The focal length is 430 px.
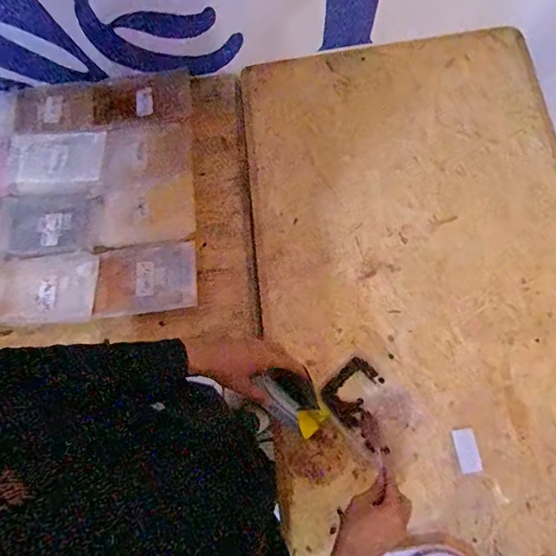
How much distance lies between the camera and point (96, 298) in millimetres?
760

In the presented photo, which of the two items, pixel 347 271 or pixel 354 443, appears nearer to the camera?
pixel 354 443

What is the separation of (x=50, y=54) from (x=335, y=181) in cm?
58.7

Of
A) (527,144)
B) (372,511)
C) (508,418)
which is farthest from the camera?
(527,144)

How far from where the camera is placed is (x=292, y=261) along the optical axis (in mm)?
792

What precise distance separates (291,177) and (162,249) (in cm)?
28.8

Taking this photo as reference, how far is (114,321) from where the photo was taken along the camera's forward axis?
0.756 m

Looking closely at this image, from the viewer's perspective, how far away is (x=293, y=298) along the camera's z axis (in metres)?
0.774

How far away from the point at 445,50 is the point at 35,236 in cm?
90.0

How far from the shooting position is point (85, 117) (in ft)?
2.921

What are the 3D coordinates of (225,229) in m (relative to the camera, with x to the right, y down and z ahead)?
(-0.099, -0.092, 0.817)

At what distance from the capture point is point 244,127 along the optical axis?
89.2 cm

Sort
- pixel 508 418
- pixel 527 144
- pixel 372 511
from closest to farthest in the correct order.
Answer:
pixel 372 511, pixel 508 418, pixel 527 144

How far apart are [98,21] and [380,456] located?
860mm

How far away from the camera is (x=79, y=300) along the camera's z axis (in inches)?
30.11

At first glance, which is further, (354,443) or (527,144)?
(527,144)

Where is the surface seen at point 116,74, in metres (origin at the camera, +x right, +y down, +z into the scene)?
(-0.328, -0.413, 0.875)

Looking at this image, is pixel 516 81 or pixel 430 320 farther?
pixel 516 81

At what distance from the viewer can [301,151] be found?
2.872 feet

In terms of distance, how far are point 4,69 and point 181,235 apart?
49.3 centimetres

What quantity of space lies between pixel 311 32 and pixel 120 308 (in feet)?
2.065

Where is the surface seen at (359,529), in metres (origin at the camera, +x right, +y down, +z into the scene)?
(0.103, 0.317, 0.544)

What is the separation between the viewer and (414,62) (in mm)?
887
